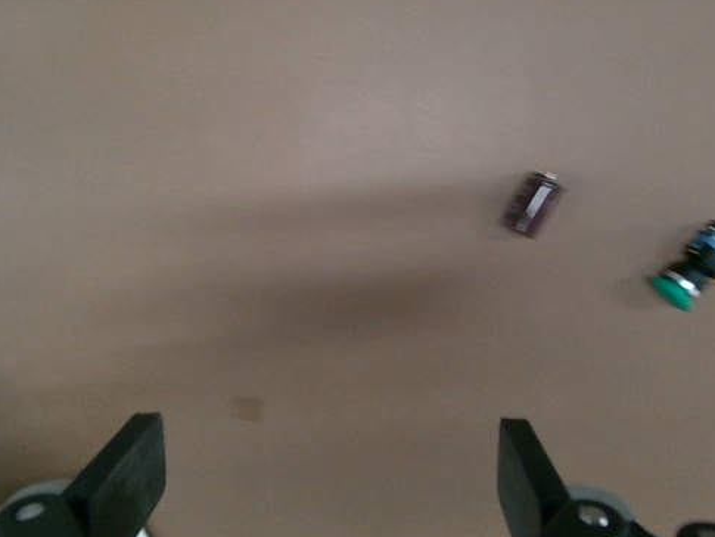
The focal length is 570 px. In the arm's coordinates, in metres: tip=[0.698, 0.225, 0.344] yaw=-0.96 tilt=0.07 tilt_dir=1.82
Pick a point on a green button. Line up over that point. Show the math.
Green button: at (702, 264)
Spot straight below the gripper: (382, 251)
Error right in the image ≈ 0.267 m
Error up in the image ≈ -0.009 m
Image right, in the arm's axes = (cos(yaw), sin(yaw)) = (cos(-0.96), sin(-0.96)) = (0.574, -0.819)
Image up, in the arm's axes = (-sin(yaw), cos(yaw)) = (0.819, 0.574)
Move = error right * image right + error up * image up = 0.267 * (0.574, -0.819) + (-0.009) * (0.819, 0.574) = (0.146, -0.224) m
Goal = tip + move = (0.698, 0.225) + (0.146, -0.224) = (0.844, 0.001) m
Length of the move = sqrt(0.146^2 + (-0.224)^2) = 0.267 m
Lined up before the move (within 0.02 m)? 0.267 >= 0.02, so no
